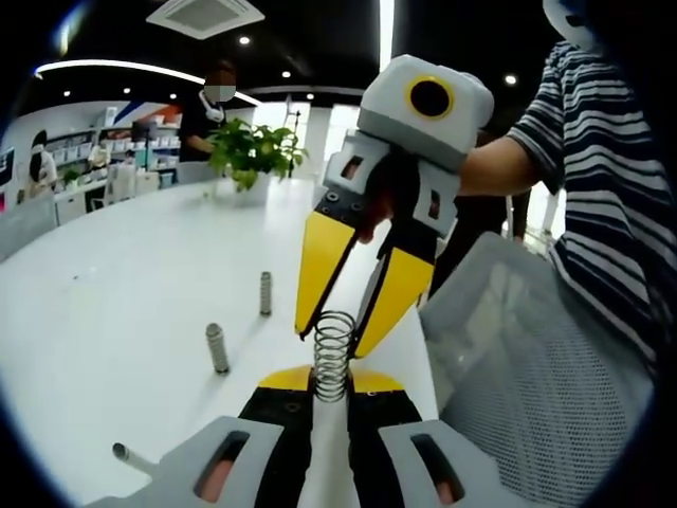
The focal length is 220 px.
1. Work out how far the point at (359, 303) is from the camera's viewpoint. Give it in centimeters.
32.4 cm
